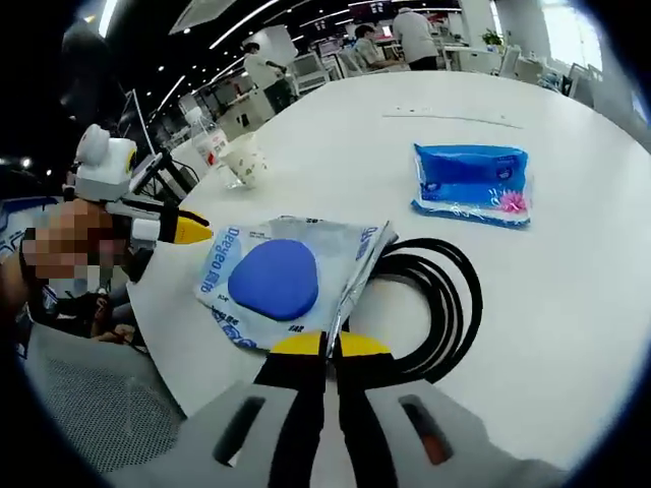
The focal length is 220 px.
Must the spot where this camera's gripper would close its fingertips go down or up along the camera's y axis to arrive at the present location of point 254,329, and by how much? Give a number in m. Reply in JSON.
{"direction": "down", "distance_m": 0.021}

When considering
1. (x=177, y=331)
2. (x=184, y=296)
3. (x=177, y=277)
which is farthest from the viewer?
(x=177, y=277)

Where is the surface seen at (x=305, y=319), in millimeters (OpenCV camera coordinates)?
(-18, 60, 155)

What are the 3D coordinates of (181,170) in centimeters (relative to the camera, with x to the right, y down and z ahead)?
(-129.2, -61.8, 149.8)

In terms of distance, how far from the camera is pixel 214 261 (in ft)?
0.757

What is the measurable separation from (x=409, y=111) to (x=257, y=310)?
42.9cm

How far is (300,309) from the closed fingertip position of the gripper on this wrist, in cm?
4.4

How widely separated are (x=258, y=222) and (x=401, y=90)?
1.716ft

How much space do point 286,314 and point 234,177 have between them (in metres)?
0.304

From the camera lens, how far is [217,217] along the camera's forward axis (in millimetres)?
327

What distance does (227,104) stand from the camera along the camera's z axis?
13.396 feet

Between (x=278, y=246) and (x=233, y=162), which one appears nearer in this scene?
(x=278, y=246)

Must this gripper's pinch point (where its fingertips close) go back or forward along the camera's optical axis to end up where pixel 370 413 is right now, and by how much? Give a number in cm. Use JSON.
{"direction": "back", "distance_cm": 7.8}

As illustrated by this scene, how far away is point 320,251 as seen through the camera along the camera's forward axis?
187mm

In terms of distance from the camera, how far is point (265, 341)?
6.14 inches

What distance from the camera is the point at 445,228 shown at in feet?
0.571

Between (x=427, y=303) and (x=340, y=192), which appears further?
(x=340, y=192)

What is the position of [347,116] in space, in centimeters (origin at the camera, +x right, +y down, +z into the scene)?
(4.1, -27.6, 42.2)

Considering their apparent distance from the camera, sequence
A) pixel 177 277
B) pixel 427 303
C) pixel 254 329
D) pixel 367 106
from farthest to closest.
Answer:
pixel 367 106 > pixel 177 277 > pixel 254 329 > pixel 427 303

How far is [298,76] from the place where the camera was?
2.199 m

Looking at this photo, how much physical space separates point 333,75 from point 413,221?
123.59 inches

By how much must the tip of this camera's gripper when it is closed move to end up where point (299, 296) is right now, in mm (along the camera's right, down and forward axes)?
(-34, -12, 36)

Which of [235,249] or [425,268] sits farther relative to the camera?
[235,249]

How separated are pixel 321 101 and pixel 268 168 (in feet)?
1.399

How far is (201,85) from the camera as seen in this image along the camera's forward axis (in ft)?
11.972

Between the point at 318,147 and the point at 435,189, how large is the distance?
23.0 cm

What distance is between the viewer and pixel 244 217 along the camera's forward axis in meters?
0.294
